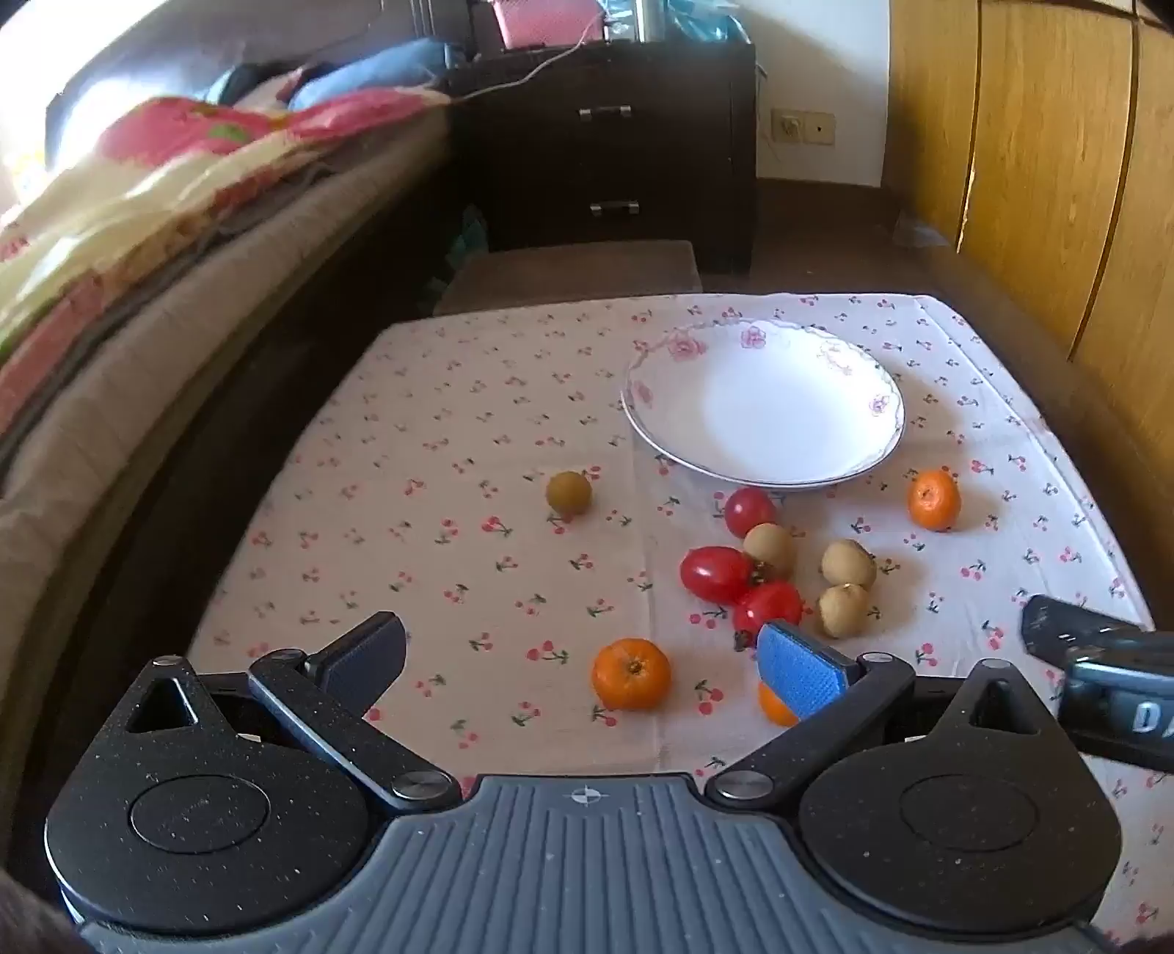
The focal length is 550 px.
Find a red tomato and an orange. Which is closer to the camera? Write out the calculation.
Red tomato: pixel (715, 574), depth ~ 25.8 cm
Orange: pixel (629, 674), depth ~ 22.6 cm
Depths: 22.6 < 25.8
Answer: orange
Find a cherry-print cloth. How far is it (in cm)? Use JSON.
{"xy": [405, 501], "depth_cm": 34.2}
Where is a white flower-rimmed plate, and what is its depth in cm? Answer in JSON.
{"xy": [764, 402], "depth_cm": 37.1}
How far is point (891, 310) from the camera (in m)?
0.456
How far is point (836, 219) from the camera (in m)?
1.257
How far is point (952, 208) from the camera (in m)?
0.872
